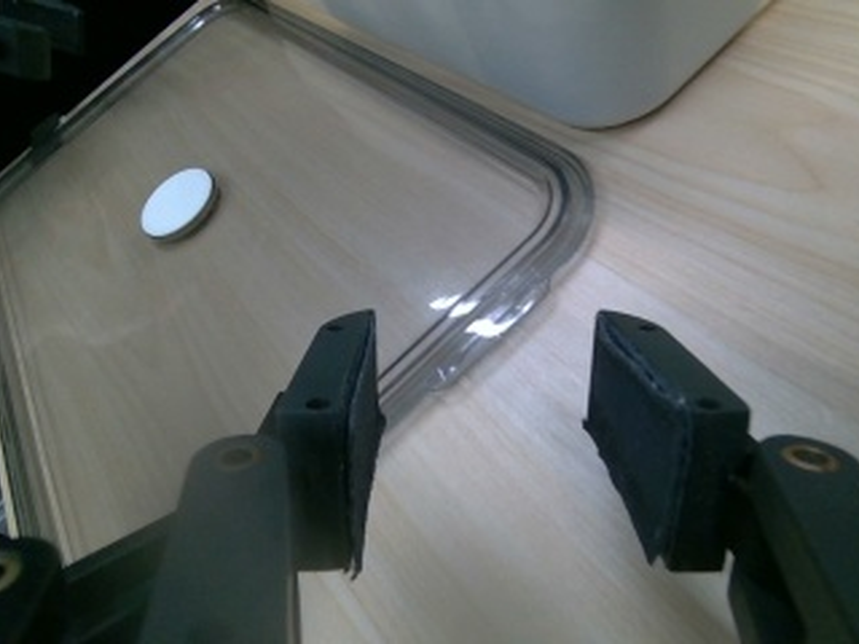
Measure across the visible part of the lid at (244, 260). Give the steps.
Real size ≈ 20.8 cm
Endpoints: (1, 455), (452, 95)
Size in pixels = √((452 - 1)² + (455 - 95)²) = 577 px
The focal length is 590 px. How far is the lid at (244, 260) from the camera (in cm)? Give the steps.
Depth = focal length × real size / size in pixels = 590 × 20.8 / 577 = 21.3 cm
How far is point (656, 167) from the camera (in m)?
0.165
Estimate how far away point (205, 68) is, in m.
0.309
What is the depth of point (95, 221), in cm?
27.2
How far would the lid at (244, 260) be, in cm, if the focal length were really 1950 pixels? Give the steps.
Depth = focal length × real size / size in pixels = 1950 × 20.8 / 577 = 70.3 cm
